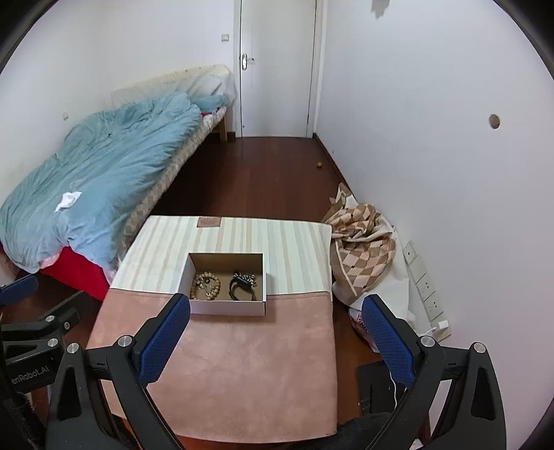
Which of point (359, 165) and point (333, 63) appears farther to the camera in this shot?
point (333, 63)

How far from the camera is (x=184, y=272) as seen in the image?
431 millimetres

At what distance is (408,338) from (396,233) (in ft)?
3.246

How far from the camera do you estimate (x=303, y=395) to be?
314 mm

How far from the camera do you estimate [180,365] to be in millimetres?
341

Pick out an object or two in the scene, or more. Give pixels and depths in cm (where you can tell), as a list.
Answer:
- checked blanket [364, 253]: 88.5 cm
- wooden bead bracelet [207, 285]
- white cardboard box [225, 308]: 40.2 cm
- black band [242, 290]

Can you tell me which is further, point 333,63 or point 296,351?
point 333,63

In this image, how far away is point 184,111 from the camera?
4.250 feet

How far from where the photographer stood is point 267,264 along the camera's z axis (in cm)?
53.5

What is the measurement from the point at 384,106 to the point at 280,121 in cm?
166.2

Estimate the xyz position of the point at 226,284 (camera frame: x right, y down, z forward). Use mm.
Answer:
(-115, 116, 486)

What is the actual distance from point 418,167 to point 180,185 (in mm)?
1655

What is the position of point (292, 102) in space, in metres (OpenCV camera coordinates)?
(0.201, -1.534, 2.117)

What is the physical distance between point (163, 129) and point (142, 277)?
90.2 centimetres

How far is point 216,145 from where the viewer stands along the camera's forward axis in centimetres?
221.1

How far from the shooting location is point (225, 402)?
0.298 metres

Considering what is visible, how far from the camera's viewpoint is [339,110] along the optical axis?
60.97 inches

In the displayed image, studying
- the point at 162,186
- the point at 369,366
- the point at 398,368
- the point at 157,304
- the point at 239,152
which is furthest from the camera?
the point at 239,152
